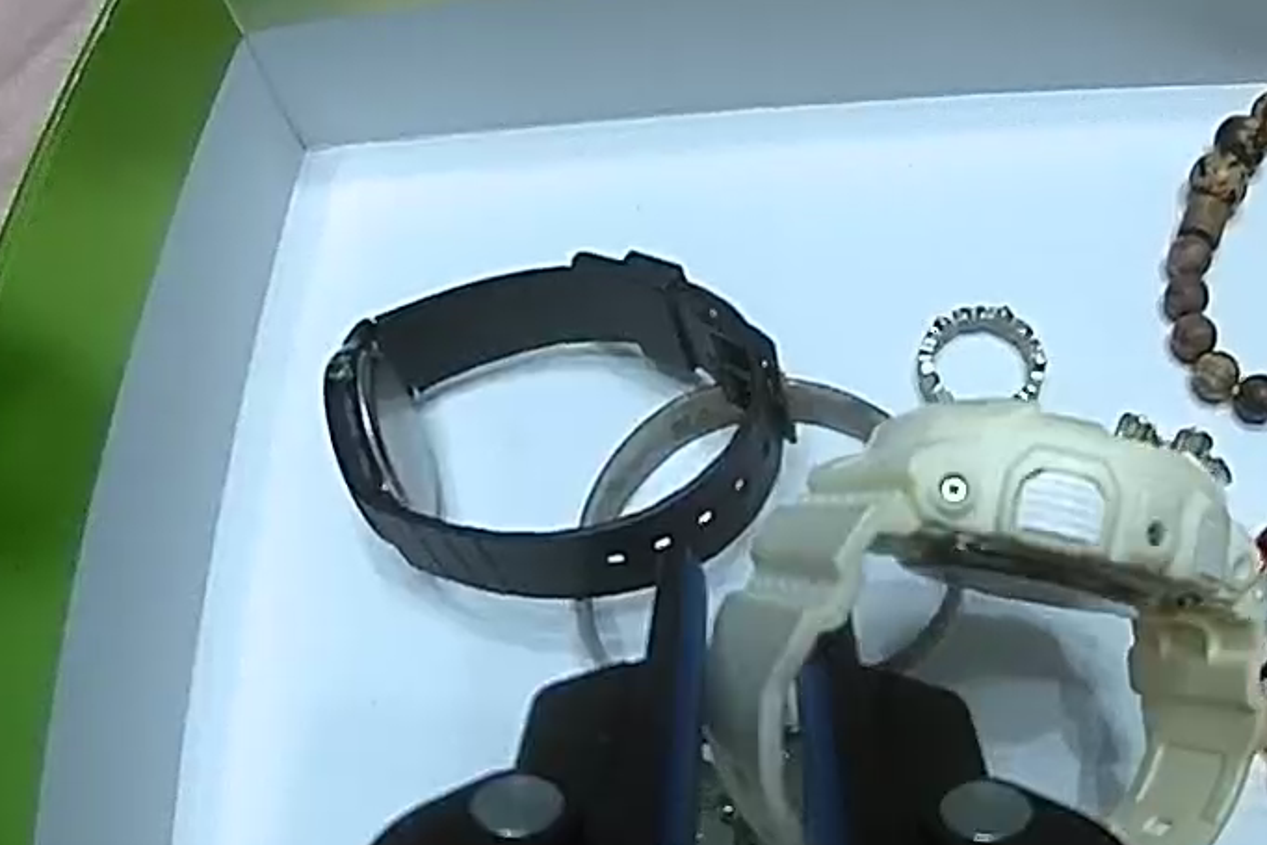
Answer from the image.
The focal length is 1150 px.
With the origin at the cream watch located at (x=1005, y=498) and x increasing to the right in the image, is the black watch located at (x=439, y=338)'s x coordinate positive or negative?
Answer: negative
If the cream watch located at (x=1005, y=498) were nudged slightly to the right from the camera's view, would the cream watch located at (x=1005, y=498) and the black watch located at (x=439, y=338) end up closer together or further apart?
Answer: further apart
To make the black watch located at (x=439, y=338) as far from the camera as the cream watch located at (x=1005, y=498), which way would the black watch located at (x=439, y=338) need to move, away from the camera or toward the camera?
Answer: toward the camera
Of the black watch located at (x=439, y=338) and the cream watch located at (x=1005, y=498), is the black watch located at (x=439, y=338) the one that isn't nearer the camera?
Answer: yes
